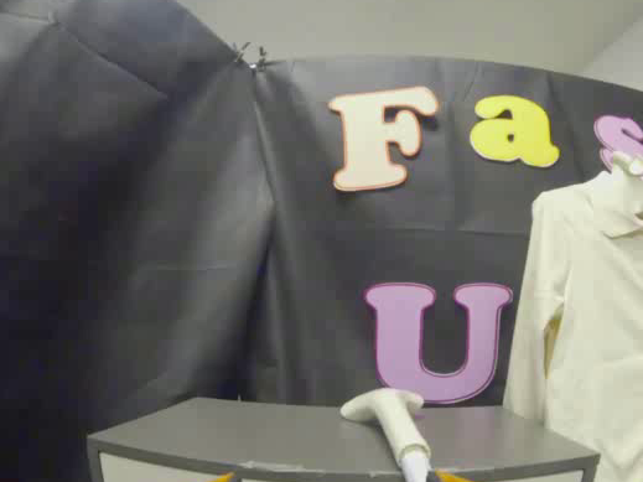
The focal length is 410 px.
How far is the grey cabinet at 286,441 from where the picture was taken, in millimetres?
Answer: 374
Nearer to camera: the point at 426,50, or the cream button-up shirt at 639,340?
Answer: cream button-up shirt at 639,340
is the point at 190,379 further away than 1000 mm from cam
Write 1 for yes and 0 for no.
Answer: 0
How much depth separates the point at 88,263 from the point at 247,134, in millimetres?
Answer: 423
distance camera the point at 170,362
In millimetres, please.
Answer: 600
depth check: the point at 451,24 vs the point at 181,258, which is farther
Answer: point at 451,24
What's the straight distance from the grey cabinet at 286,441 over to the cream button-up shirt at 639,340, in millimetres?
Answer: 492
